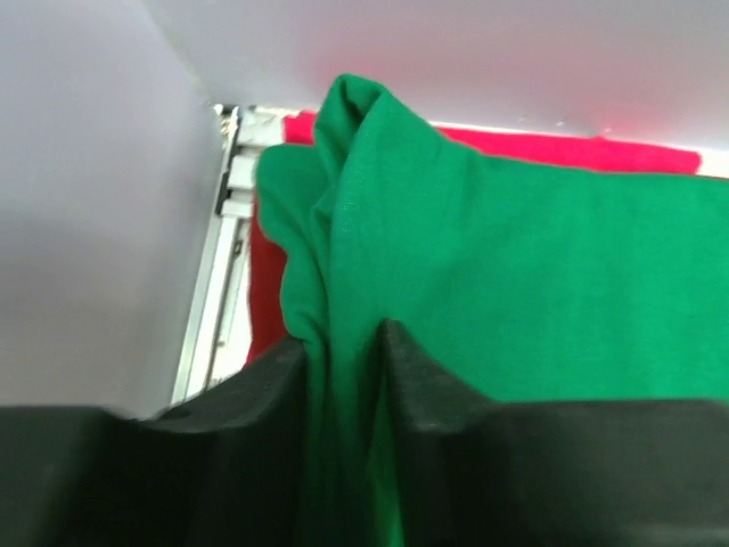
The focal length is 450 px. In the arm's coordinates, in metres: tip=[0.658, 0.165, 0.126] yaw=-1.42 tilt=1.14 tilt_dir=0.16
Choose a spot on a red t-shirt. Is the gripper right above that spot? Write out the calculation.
Red t-shirt: pixel (547, 146)
Spot straight below the gripper: (350, 328)
Gap right in the image: about 0.099 m
Gap up in the image: about 0.103 m
Image right, in the arm's axes = (cos(yaw), sin(yaw)) = (cos(-1.42), sin(-1.42)) = (0.150, -0.989)
Image up, in the arm's axes = (-sin(yaw), cos(yaw)) = (0.989, 0.150)
Move = gap right * image right + gap up * image up = 0.099 * (0.150, -0.989) + 0.103 * (0.989, 0.150) = (0.117, -0.082) m
New position = tip + move = (0.658, 0.165) + (0.117, -0.082) = (0.775, 0.083) m
Distance to move = sqrt(0.117^2 + (-0.082)^2) = 0.143 m
Lined up (within 0.02 m)? 0.143 >= 0.02, so no
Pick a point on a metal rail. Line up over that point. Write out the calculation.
Metal rail: pixel (222, 262)
Spot straight below the gripper: (350, 328)
Gap right in the image: about -0.082 m
Gap up in the image: about 0.055 m
Image right, in the arm's axes = (cos(yaw), sin(yaw)) = (cos(-1.42), sin(-1.42)) = (0.150, -0.989)
Image up, in the arm's axes = (-sin(yaw), cos(yaw)) = (0.989, 0.150)
Move = gap right * image right + gap up * image up = -0.082 * (0.150, -0.989) + 0.055 * (0.989, 0.150) = (0.042, 0.089) m
New position = tip + move = (0.658, 0.165) + (0.042, 0.089) = (0.700, 0.254) m
Distance to move = sqrt(0.042^2 + 0.089^2) = 0.098 m
Lined up already (within 0.02 m)? 0.098 >= 0.02, so no
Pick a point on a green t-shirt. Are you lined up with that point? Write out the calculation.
Green t-shirt: pixel (535, 262)
Spot straight below the gripper: (350, 328)
Gap right in the image: about 0.078 m
Gap up in the image: about 0.034 m
Image right, in the arm's axes = (cos(yaw), sin(yaw)) = (cos(-1.42), sin(-1.42)) = (0.150, -0.989)
Image up, in the arm's axes = (-sin(yaw), cos(yaw)) = (0.989, 0.150)
Move = gap right * image right + gap up * image up = 0.078 * (0.150, -0.989) + 0.034 * (0.989, 0.150) = (0.045, -0.072) m
New position = tip + move = (0.658, 0.165) + (0.045, -0.072) = (0.703, 0.093) m
Distance to move = sqrt(0.045^2 + (-0.072)^2) = 0.085 m
Lined up (within 0.02 m)? 0.085 >= 0.02, so no
